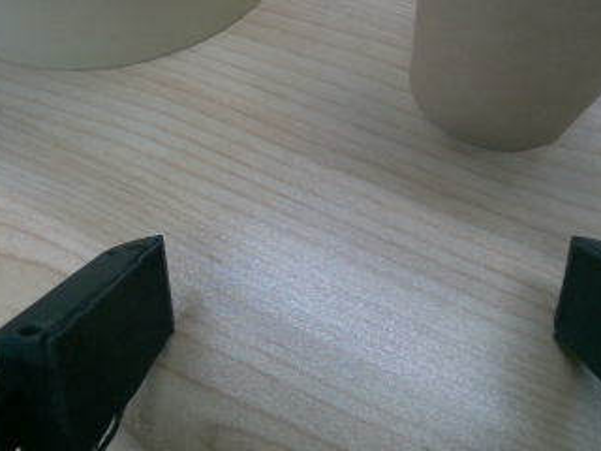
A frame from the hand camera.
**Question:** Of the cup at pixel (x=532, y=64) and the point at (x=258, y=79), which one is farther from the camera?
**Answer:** The point at (x=258, y=79).

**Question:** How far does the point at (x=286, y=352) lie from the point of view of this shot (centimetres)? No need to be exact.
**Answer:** 10 centimetres.

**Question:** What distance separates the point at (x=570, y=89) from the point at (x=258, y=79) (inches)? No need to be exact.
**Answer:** 4 inches.

